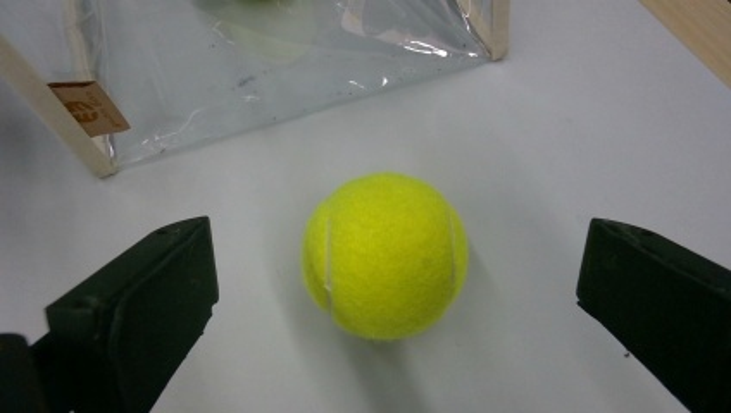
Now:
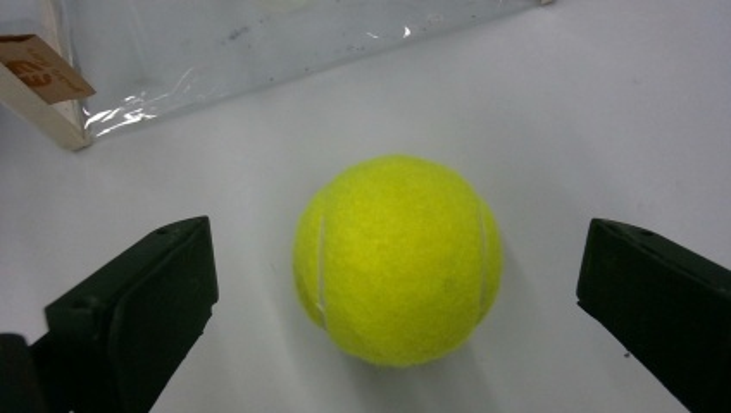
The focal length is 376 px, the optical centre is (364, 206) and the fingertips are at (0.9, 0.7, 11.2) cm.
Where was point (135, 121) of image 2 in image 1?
[158, 152]
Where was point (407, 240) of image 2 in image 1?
[395, 229]
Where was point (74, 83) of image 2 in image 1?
[116, 119]
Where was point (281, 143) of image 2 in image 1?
[283, 169]
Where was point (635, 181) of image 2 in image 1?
[572, 198]
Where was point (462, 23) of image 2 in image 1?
[431, 74]
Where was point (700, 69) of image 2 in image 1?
[617, 112]
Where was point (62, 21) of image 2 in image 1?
[98, 72]
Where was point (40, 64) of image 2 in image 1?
[92, 104]
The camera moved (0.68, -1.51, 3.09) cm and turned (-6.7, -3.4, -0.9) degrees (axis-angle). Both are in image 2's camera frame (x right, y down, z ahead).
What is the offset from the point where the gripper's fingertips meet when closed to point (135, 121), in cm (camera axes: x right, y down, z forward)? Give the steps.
Match in image 1: (158, 152)
Lens distortion: small
With the camera's turn undone = (158, 152) rotated by (6.7, 3.4, 0.9) degrees = (183, 105)
Parallax in x = 183 - 135 = 48 px
Pixels from centre = 183 - 364 = -181 px
Depth = (focal length * move right - pixels from centre * move ahead) / parallax = (376 * 0.68 - (-181) * 3.09) / 48 = (255.68 - (-559.29)) / 48 = 814.97 / 48 = 17.0 cm
Right of the camera ~ -10.5 cm
Down from the camera ~ -3.9 cm
Offset = (right, down, depth) - fingertips = (-10.5, -3.9, 17.0) - (0.9, 0.7, 11.2) = (-11.4, -4.6, 5.8) cm
Between the fingers? no
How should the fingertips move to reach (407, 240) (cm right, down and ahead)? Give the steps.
Match in image 1: (395, 229)
Lens distortion: small
With the camera's turn undone = (395, 229) rotated by (6.7, 3.4, 0.9) degrees = (418, 186)
Parallax in y = 186 - 240 = -54 px
Pixels from centre = 186 - 206 = -20 px
Depth = (focal length * move down - pixels from centre * move ahead) / parallax = (376 * (-1.51) - (-20) * 3.09) / (-54) = (-567.76 - (-61.8)) / (-54) = -505.96 / (-54) = 9.4 cm
Right of the camera = (x - centre x) * depth / focal length = (407 - 364) * 9.4 / 376 = 1.1 cm
Down from the camera = (y - centre y) * depth / focal length = (240 - 206) * 9.4 / 376 = 0.9 cm
Offset = (right, down, depth) - fingertips = (1.1, 0.9, 9.4) - (0.9, 0.7, 11.2) = (0.2, 0.2, -1.8) cm
Between the fingers? yes
